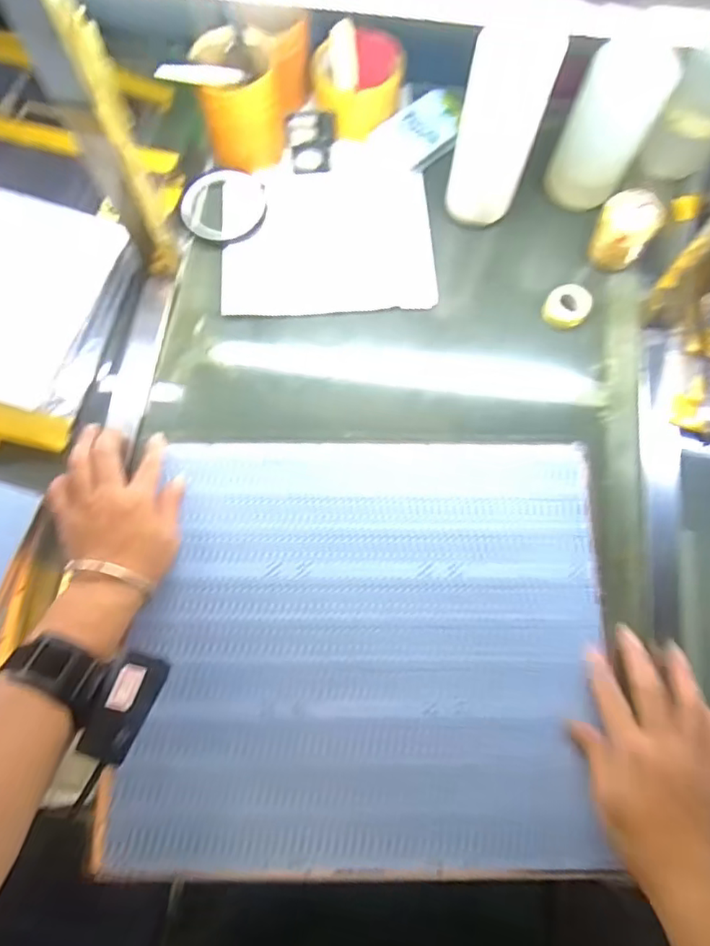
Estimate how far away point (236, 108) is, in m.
0.548
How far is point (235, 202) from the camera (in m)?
0.604
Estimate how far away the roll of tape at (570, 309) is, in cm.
56.9
